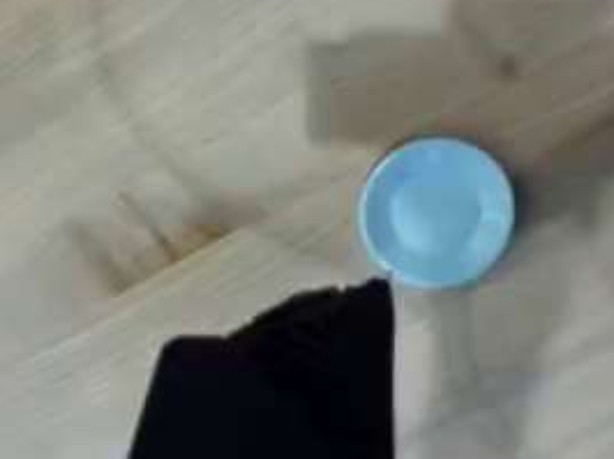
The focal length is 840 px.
Q1. Any idea how wide the small round light-blue plate is? Give it in centimetres. Just the number.
A1. 7.9

